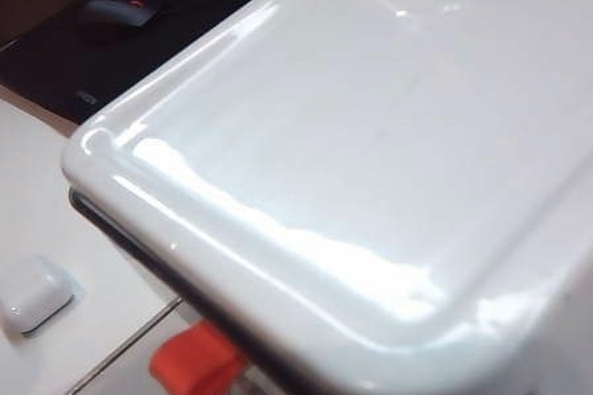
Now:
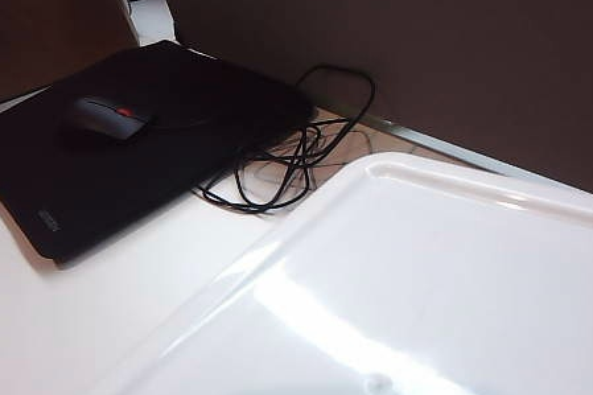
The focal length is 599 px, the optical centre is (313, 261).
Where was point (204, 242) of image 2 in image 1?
hidden
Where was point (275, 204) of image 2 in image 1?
hidden
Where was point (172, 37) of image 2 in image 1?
out of view
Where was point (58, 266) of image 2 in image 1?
hidden
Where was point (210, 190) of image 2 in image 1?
hidden
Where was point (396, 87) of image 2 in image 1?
out of view
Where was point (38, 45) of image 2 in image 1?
out of view
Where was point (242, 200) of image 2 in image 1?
hidden
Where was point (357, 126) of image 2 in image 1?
out of view
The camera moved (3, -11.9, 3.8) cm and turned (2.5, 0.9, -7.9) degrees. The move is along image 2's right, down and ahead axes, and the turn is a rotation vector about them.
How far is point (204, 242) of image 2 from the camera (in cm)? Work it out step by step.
In image 1: hidden, so can't triangulate
Depth by eye ≈ 48.3 cm
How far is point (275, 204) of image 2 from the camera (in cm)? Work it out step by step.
In image 1: hidden, so can't triangulate
Depth by eye ≈ 50.1 cm
